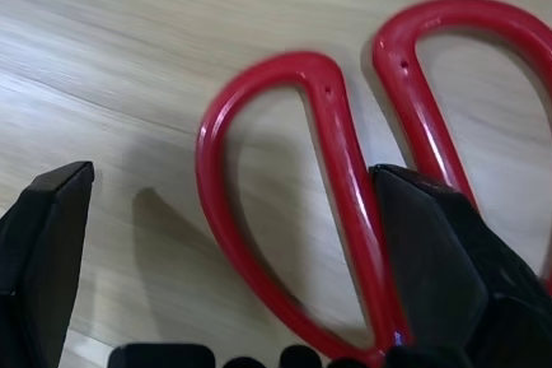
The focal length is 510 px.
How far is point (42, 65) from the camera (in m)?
0.15
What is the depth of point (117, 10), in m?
0.15
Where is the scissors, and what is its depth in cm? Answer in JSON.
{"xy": [309, 70], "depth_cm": 12.8}
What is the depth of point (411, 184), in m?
0.11
